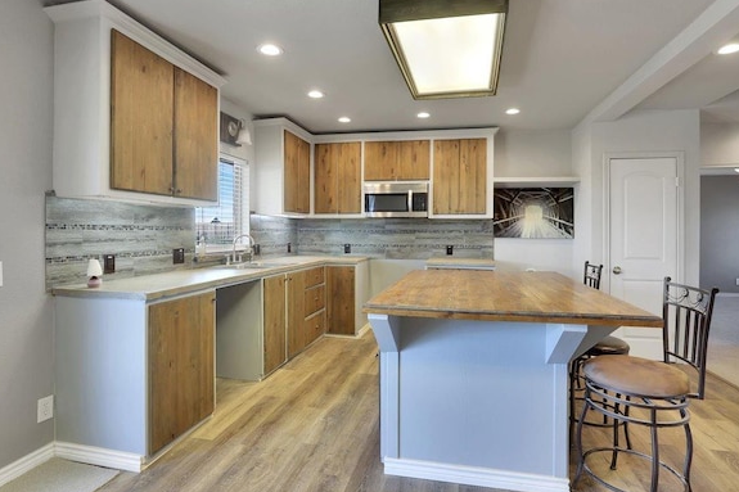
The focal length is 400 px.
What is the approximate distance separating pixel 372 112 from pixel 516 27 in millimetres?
1898

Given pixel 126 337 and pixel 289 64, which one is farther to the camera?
pixel 289 64

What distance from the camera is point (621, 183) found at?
3863 millimetres

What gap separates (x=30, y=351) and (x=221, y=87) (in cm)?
231

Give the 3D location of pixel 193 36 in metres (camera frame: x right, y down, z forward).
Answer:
(-1.09, -1.30, 2.43)

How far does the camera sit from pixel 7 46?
1.94m

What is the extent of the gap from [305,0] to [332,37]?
0.41 metres

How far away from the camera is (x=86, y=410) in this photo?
2160 mm

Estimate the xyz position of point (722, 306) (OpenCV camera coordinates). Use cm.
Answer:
(568, 97, 628)

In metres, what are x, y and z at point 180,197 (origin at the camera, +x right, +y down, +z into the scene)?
(-1.26, -0.33, 2.66)

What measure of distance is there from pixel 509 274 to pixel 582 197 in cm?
190

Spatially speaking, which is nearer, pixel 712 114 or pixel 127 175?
pixel 127 175

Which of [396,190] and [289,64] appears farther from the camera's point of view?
[396,190]

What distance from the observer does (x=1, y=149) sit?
6.33ft

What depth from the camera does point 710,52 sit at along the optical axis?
232cm

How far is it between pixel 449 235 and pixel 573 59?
8.47 ft

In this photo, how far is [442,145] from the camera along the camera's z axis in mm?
4576

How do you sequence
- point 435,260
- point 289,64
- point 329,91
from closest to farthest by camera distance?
point 289,64, point 329,91, point 435,260

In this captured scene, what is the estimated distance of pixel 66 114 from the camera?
2132 mm

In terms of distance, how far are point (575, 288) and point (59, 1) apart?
3.21 m

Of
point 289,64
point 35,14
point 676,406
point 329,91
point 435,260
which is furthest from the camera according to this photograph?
point 435,260

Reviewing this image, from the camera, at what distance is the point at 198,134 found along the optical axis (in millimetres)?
2798

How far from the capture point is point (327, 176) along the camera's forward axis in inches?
193
